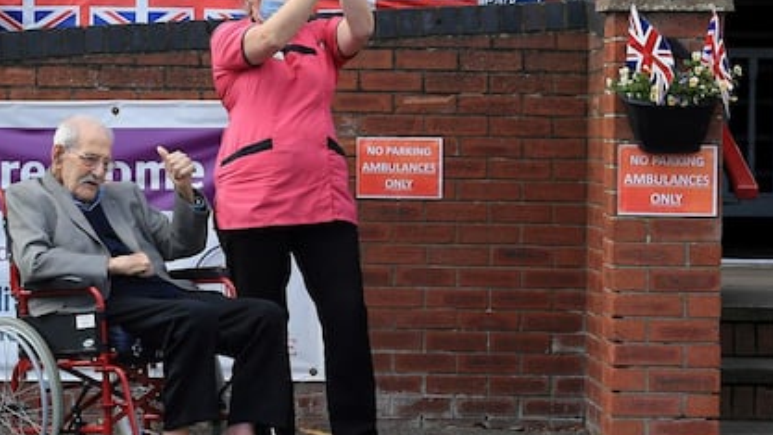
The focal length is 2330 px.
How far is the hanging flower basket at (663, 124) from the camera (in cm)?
846.1
